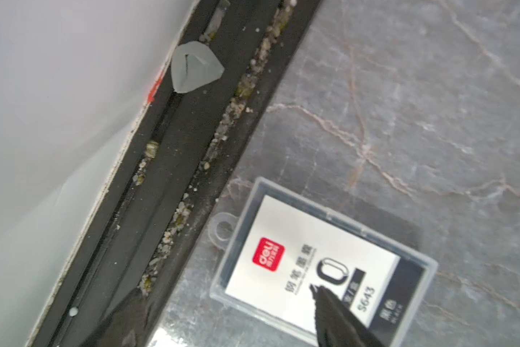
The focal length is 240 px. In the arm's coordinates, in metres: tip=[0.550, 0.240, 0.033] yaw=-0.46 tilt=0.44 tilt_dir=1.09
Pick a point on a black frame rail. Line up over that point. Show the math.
Black frame rail: at (188, 165)
Where the gripper would land: (229, 281)
Gap right in the image ~ -0.023 m
Gap up in the image ~ 0.048 m
Image right, in the arm's axes = (cos(yaw), sin(yaw)) = (cos(-0.46), sin(-0.46)) = (0.896, -0.444)
Image up, in the arm's axes = (-sin(yaw), cos(yaw)) = (0.444, 0.896)
Move = gap right * image right + gap up * image up = -0.023 * (0.896, -0.444) + 0.048 * (0.444, 0.896) = (0.001, 0.053) m
New position = tip + move = (0.550, 0.240) + (0.001, 0.053) = (0.551, 0.293) m
Distance to move = sqrt(0.001**2 + 0.053**2) = 0.053 m
Lined up before moving (within 0.02 m)? 0.053 >= 0.02, so no
